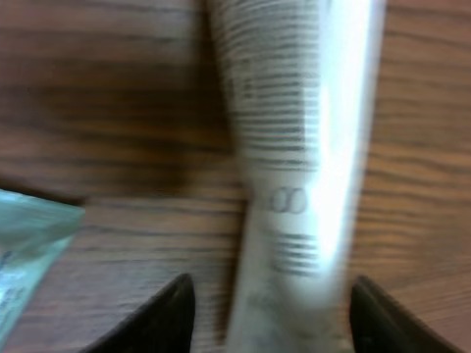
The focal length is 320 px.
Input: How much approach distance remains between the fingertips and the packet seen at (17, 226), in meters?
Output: 0.011 meters
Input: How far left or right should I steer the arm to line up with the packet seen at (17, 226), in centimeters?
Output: left by 8.0 centimeters
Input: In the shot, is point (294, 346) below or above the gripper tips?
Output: below
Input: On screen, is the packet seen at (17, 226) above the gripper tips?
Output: yes
